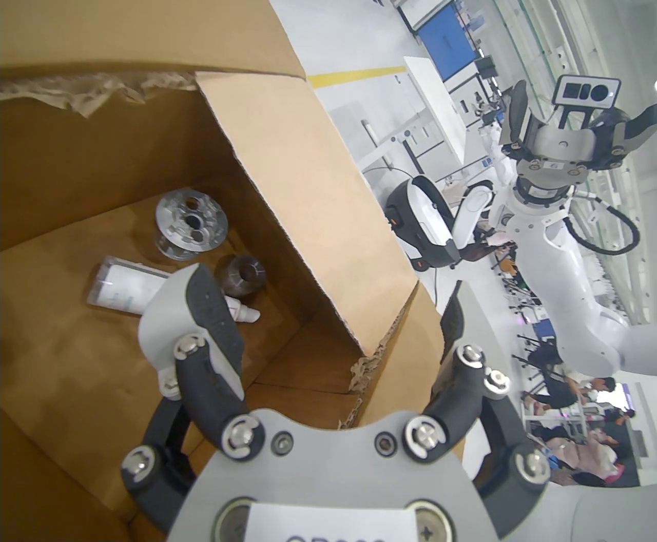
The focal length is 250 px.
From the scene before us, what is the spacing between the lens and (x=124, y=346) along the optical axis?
19.6cm

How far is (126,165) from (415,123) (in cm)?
149.2

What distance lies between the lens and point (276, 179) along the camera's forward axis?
0.17 m

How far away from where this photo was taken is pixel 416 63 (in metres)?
1.22

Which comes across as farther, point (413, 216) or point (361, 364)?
point (413, 216)

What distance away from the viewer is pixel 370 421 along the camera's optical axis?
6.11 inches

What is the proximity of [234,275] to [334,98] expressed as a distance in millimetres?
2167

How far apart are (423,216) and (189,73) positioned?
1.72 m

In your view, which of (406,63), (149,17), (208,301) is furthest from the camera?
(406,63)

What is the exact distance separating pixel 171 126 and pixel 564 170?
37.7 cm

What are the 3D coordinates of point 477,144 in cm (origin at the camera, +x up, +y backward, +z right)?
(121.3, -228.6, 136.5)

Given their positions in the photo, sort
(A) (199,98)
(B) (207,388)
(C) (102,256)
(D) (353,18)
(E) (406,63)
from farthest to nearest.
(D) (353,18)
(E) (406,63)
(C) (102,256)
(A) (199,98)
(B) (207,388)

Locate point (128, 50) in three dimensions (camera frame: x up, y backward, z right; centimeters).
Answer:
(11.1, -11.0, -10.3)

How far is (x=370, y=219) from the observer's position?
0.24 m

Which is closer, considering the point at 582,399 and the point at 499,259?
the point at 582,399

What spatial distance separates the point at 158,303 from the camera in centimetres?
8.2

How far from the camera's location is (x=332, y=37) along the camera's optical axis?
2.22 metres

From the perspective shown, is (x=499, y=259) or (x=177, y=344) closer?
(x=177, y=344)

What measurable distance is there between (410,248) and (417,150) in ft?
5.16

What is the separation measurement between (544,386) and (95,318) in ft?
16.91

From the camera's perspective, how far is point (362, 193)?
242 millimetres

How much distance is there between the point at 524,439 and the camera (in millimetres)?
65

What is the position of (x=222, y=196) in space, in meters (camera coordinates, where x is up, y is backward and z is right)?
(0.093, -0.299, -0.139)
